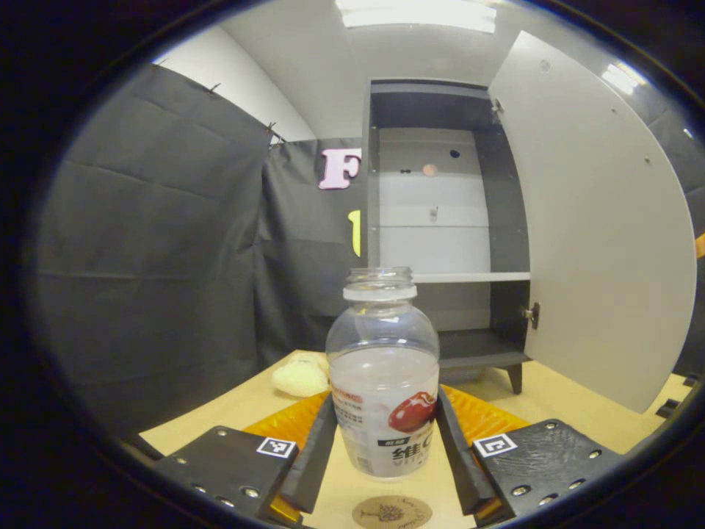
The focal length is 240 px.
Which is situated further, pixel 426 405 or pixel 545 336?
pixel 545 336

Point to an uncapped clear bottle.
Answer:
(383, 382)

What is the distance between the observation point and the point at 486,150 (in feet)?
1.939

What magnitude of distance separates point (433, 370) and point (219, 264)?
1.092 meters

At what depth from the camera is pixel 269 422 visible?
0.304 ft

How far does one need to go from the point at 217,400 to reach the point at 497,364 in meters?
0.675

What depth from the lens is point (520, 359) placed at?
357 mm

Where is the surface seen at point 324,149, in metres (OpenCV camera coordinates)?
(-0.206, -0.860, 1.380)

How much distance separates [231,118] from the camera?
3.188 ft

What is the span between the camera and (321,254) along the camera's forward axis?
118.9cm

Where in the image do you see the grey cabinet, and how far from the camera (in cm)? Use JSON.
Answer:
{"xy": [434, 220], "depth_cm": 71.8}

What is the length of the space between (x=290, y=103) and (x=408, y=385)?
3237mm

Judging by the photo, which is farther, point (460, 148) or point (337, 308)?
point (337, 308)

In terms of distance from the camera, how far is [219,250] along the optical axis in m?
0.978

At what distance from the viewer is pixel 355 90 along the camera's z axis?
202.7 cm

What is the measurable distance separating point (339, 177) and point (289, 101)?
206.3cm

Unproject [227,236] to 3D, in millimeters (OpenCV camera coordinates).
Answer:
(-616, -156, 1029)

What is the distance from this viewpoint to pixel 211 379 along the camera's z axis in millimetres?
783

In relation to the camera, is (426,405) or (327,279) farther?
(327,279)

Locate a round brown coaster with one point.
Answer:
[391, 512]
